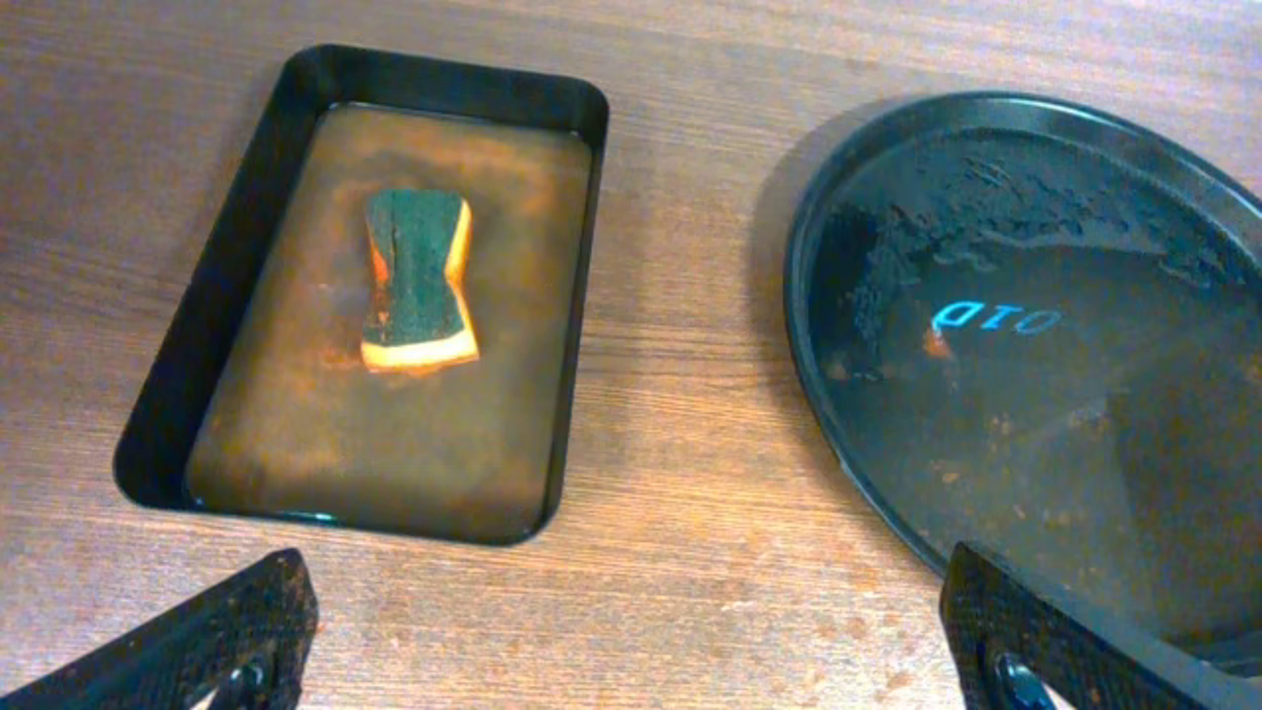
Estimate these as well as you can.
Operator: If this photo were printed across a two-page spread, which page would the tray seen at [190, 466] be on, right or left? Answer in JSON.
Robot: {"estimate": "left"}
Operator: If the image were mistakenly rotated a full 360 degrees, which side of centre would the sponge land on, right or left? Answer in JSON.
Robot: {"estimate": "left"}
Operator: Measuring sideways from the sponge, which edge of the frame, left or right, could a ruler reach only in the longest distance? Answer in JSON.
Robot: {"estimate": "right"}
